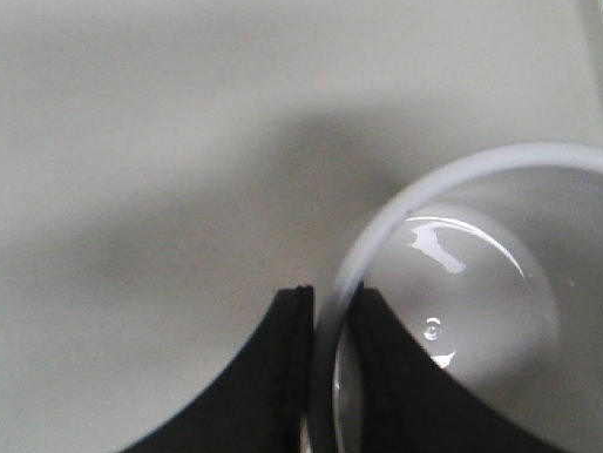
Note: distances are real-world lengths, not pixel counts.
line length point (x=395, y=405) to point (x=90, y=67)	0.17 m.
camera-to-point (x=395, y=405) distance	0.08 m.
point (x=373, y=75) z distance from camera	0.23 m.
